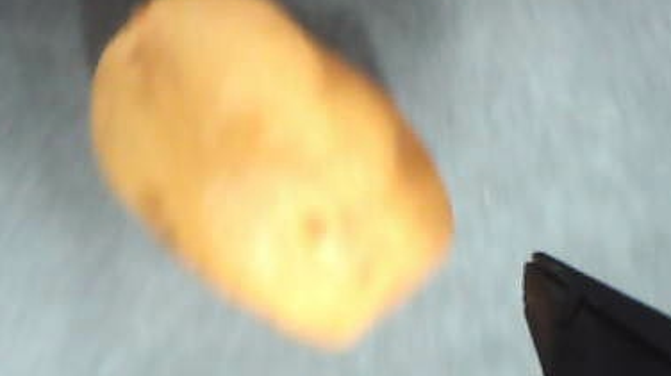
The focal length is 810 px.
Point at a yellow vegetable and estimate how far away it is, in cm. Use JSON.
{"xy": [279, 171], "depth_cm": 17.0}
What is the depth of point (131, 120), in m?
0.17
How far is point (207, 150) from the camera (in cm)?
16.9
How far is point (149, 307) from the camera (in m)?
0.22
